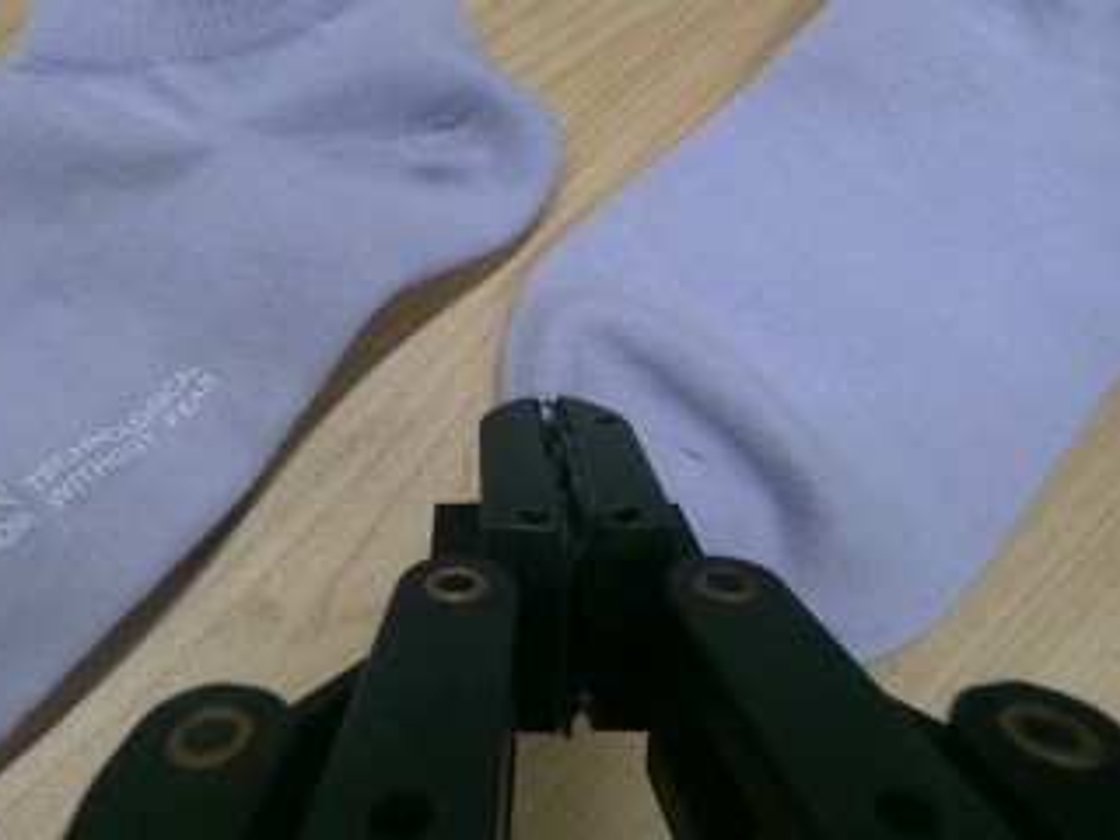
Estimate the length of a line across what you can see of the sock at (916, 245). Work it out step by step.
Real span ≈ 8.1 cm
Edges: (734, 102), (1105, 395)
Apparent span = √((1105 - 734)² + (395 - 102)²) = 473 px
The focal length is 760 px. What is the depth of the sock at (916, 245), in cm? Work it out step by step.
Depth = focal length · real span / apparent span = 760 · 8.1 / 473 = 13.0 cm
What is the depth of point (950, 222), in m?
0.136
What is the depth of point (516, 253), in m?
0.131
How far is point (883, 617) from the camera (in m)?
0.113
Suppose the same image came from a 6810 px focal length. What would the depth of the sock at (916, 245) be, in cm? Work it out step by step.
Depth = focal length · real span / apparent span = 6810 · 8.1 / 473 = 116.6 cm
